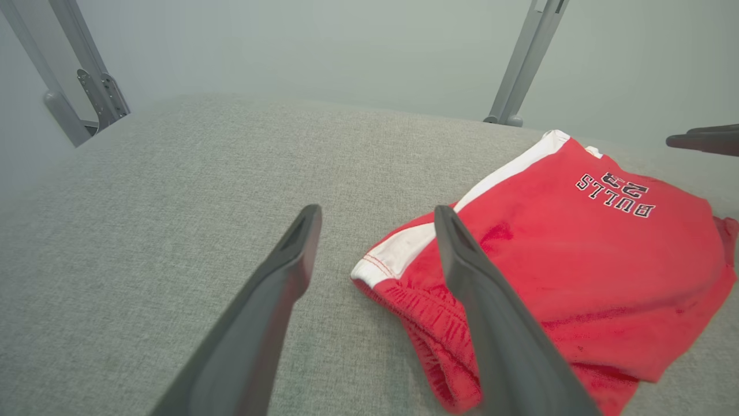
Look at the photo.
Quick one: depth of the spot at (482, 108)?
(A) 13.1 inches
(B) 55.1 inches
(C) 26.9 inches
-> C
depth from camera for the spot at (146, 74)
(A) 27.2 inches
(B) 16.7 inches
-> A
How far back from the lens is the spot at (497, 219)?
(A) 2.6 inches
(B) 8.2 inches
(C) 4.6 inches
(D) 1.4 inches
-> B
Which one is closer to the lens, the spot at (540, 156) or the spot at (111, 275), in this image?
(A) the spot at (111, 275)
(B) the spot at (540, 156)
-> A
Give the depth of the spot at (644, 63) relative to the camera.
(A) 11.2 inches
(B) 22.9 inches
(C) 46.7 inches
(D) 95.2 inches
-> B
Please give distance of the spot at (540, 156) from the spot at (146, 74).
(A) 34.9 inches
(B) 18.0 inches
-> A
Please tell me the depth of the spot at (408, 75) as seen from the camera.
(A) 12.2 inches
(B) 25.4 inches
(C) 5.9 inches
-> B
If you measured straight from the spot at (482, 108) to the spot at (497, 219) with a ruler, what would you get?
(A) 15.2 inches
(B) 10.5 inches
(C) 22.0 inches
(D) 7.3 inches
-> C
